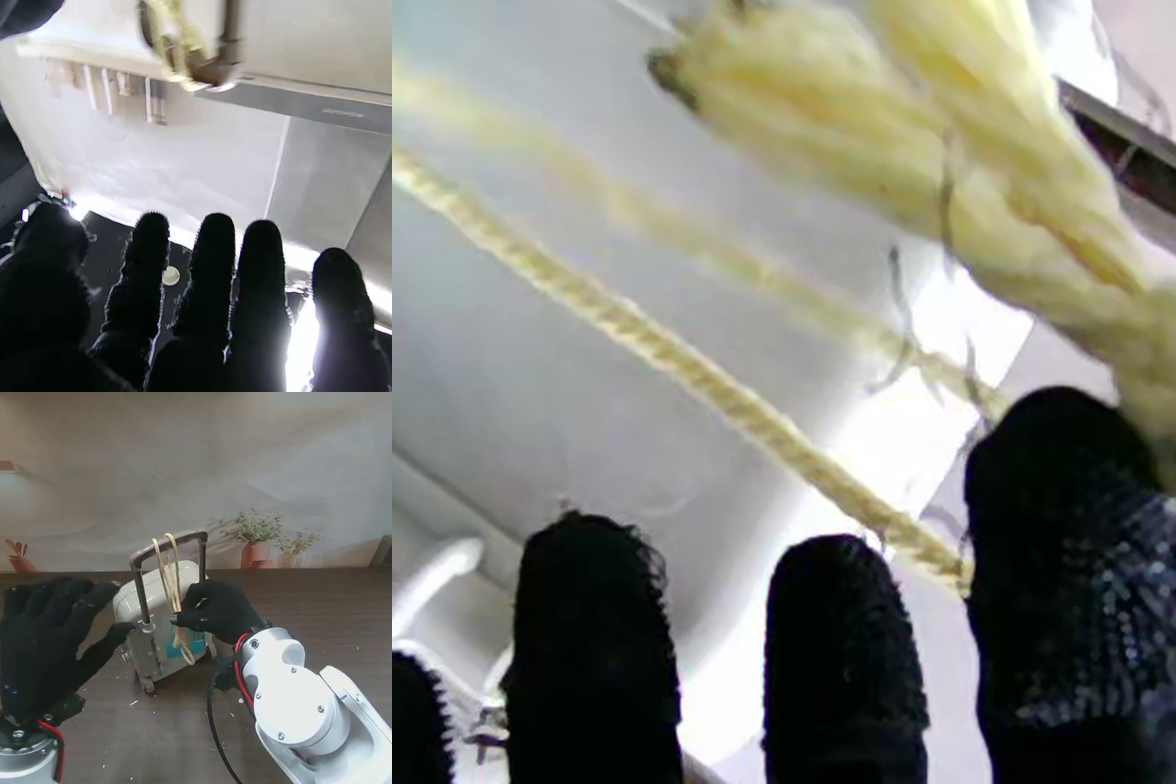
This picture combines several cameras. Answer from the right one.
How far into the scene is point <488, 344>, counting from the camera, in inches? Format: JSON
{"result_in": 8.0}
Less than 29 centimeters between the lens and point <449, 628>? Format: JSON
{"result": true}
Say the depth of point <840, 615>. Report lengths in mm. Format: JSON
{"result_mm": 127}
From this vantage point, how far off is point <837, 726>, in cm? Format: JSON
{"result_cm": 11.9}
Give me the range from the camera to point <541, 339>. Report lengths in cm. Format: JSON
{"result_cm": 20.1}
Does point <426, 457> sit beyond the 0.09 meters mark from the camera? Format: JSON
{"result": true}
